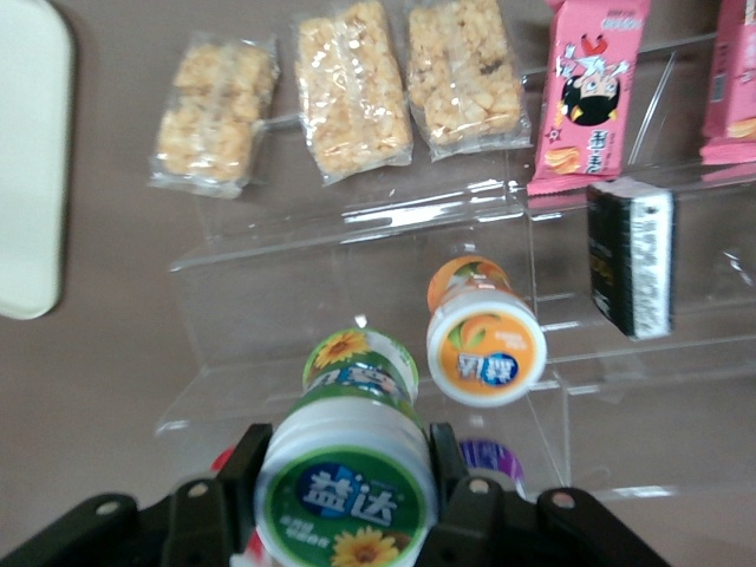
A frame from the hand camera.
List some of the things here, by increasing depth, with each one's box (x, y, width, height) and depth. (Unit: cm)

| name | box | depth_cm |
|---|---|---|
| orange and white bottle | [426, 255, 121, 153] | 20.8 |
| pink snack package | [527, 0, 124, 196] | 25.8 |
| white plastic tray | [0, 0, 73, 319] | 34.3 |
| clear acrylic display rack | [157, 37, 599, 461] | 38.2 |

